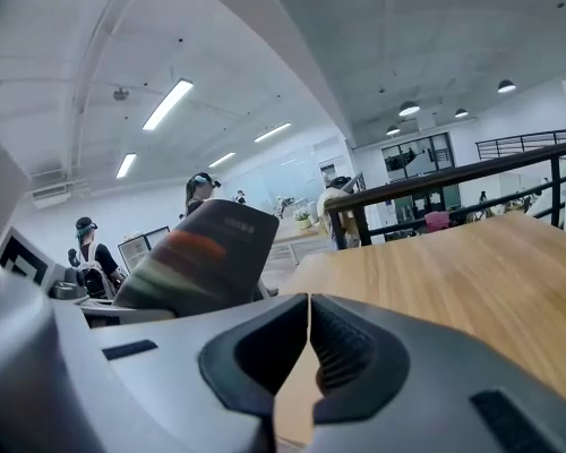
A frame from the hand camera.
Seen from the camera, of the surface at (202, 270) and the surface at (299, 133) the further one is the surface at (299, 133).
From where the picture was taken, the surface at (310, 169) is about 509 cm away.
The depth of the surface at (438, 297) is 33 cm.
